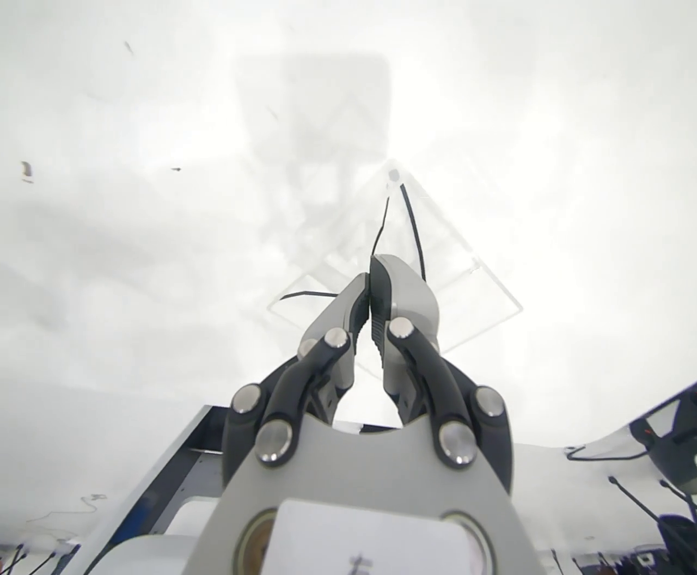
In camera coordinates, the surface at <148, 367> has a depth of 21 cm.
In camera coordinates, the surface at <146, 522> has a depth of 38 cm.
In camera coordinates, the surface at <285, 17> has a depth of 9 cm.
